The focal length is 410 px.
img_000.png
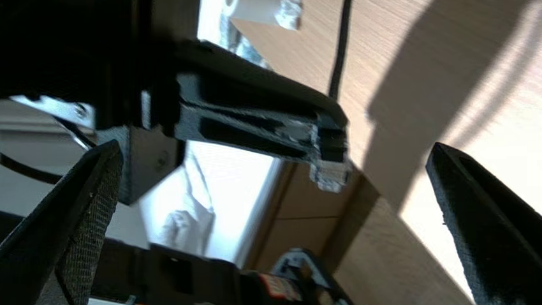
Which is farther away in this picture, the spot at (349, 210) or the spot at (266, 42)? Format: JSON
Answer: {"answer": "spot at (349, 210)"}
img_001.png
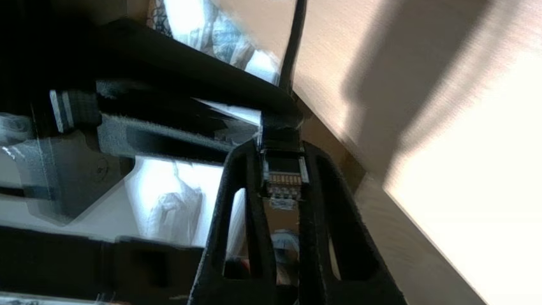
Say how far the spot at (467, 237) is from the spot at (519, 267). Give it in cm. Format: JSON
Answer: {"answer_cm": 4.8}
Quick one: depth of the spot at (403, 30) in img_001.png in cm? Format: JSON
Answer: {"answer_cm": 43.3}
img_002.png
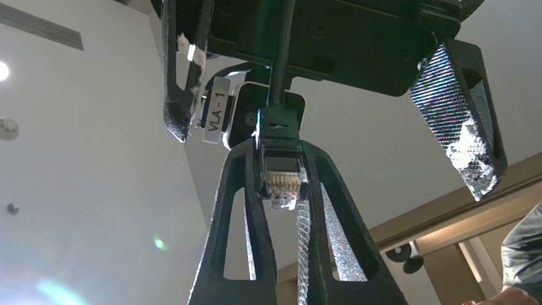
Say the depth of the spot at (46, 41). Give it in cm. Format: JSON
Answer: {"answer_cm": 202.9}
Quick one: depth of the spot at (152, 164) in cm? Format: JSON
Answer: {"answer_cm": 215.4}
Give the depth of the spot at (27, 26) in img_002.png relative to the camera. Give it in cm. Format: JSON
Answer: {"answer_cm": 198.1}
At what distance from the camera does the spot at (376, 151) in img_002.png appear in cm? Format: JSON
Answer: {"answer_cm": 165.6}
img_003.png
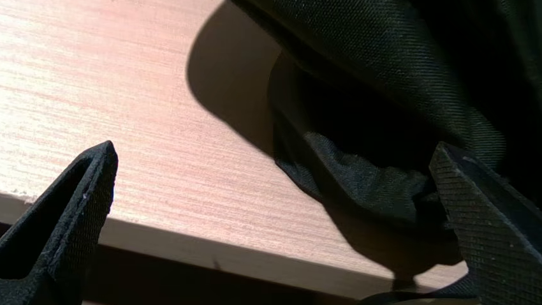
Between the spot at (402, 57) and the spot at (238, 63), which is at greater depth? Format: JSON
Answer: {"answer": "spot at (238, 63)"}
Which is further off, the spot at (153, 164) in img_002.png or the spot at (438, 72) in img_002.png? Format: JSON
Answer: {"answer": "spot at (153, 164) in img_002.png"}
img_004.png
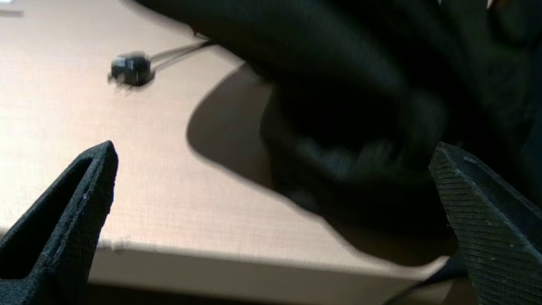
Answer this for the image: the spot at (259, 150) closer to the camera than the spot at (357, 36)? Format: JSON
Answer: {"answer": false}
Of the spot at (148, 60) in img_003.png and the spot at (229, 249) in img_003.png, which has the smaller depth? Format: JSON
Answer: {"answer": "spot at (229, 249) in img_003.png"}
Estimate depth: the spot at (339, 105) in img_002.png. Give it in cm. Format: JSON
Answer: {"answer_cm": 178.7}
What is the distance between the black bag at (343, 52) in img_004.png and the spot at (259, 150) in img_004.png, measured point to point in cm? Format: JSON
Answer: {"answer_cm": 16.2}
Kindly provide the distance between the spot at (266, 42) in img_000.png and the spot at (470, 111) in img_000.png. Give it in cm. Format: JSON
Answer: {"answer_cm": 42.7}
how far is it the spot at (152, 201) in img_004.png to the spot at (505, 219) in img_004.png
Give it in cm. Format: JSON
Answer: {"answer_cm": 22.7}
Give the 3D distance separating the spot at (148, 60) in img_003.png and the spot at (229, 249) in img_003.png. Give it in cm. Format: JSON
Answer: {"answer_cm": 15.0}
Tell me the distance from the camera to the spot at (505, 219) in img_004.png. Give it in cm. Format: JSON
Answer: {"answer_cm": 8.9}
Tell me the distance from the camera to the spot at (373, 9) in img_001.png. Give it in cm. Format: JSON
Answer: {"answer_cm": 47.1}
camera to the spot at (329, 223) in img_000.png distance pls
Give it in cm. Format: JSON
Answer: {"answer_cm": 161.7}
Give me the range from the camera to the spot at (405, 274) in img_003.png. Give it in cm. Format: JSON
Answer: {"answer_cm": 22.2}
